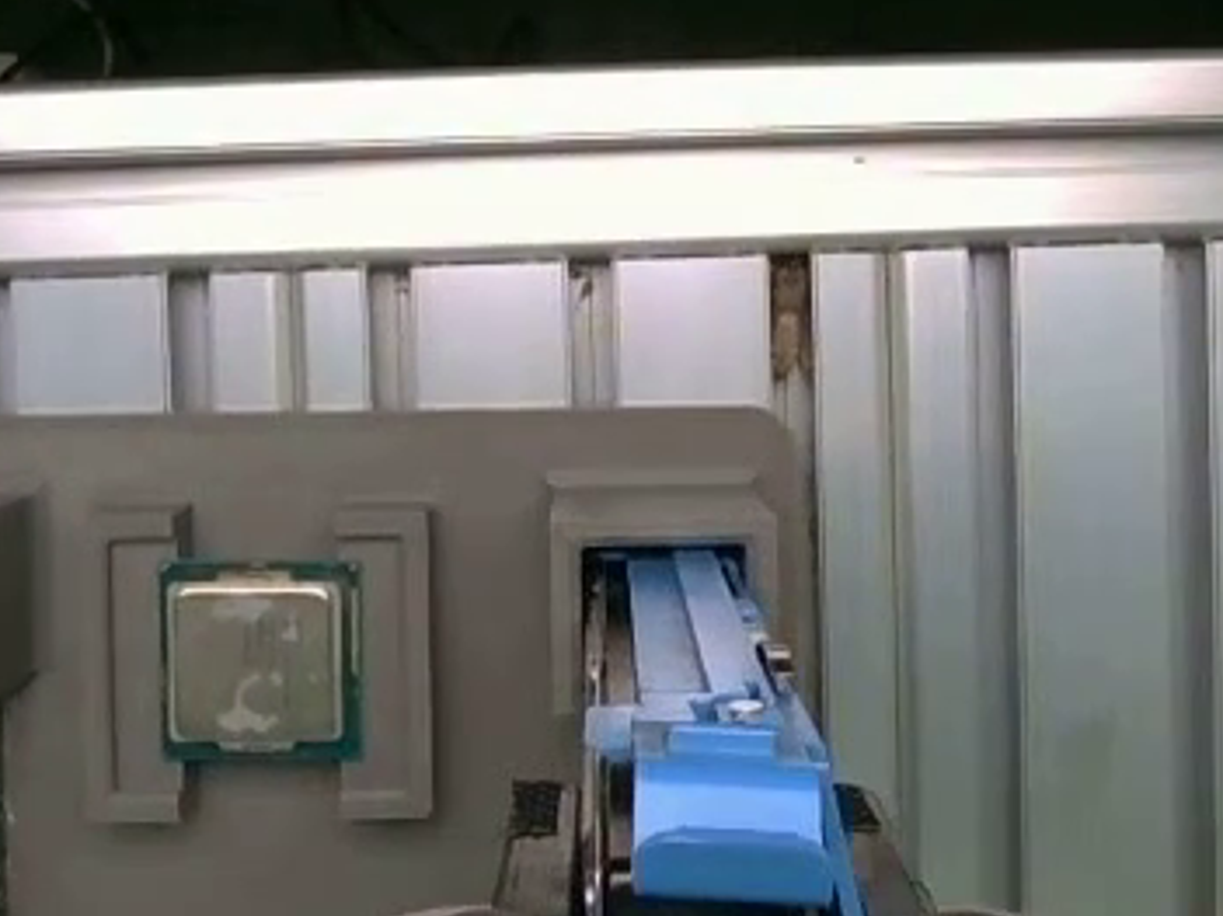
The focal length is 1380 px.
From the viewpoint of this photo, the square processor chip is ten inches away.
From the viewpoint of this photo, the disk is seven inches away.
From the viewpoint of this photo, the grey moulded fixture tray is ten inches away.
